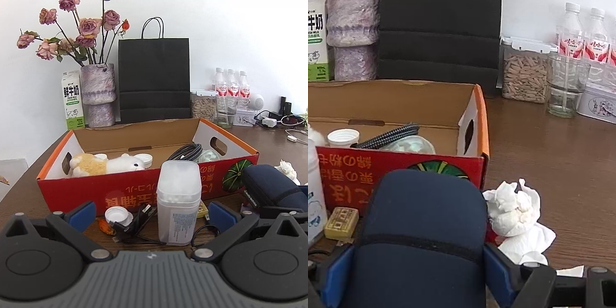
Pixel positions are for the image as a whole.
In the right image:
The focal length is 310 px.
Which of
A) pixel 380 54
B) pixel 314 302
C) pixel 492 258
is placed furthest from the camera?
pixel 380 54

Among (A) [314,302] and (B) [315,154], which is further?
(B) [315,154]

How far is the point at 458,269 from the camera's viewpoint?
12.1cm

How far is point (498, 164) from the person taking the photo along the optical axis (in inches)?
15.18

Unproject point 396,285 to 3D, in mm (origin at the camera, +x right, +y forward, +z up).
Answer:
(-24, 109, -51)

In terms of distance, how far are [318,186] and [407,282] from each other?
0.466 feet

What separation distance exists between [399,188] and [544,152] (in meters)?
0.32

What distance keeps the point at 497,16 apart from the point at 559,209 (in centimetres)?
41.8

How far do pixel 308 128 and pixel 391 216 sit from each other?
0.807 feet

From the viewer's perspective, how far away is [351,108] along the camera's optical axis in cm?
45.6

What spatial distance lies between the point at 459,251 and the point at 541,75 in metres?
0.56

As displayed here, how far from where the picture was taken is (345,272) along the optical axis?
112 mm

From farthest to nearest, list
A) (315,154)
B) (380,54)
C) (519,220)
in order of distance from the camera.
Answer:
(380,54) > (315,154) > (519,220)

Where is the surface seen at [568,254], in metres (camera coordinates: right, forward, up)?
(0.095, 0.248, -0.085)

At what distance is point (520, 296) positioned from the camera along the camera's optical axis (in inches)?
2.98

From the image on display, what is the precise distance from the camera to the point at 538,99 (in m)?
0.64

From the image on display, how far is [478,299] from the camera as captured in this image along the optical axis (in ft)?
0.38

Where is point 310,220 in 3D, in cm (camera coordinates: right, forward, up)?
(-11.7, 21.6, -5.1)

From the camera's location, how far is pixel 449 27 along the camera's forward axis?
23.63 inches

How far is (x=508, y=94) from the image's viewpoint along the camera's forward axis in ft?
2.13

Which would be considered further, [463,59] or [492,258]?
[463,59]

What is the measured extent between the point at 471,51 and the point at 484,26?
2.35 inches

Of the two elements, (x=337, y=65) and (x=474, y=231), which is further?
(x=337, y=65)
